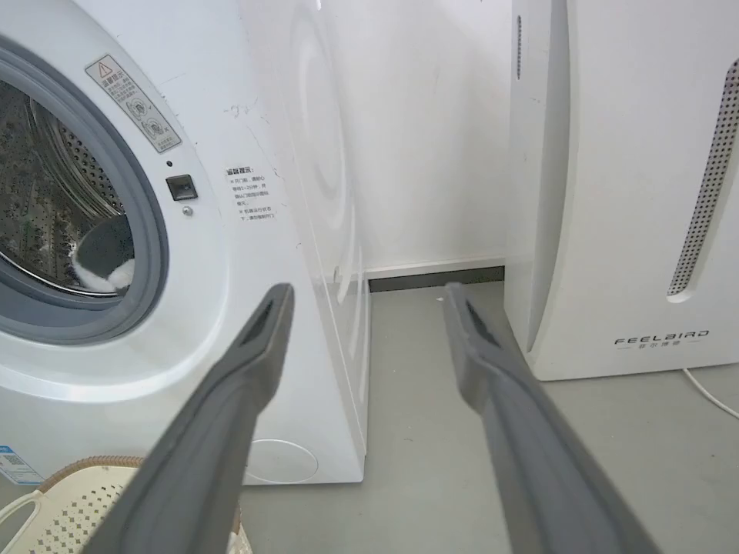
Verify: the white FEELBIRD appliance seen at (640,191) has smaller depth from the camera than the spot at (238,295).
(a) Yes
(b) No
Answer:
b
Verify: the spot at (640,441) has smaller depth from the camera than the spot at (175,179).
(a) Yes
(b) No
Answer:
b
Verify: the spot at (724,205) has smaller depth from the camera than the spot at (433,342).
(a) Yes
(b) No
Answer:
a
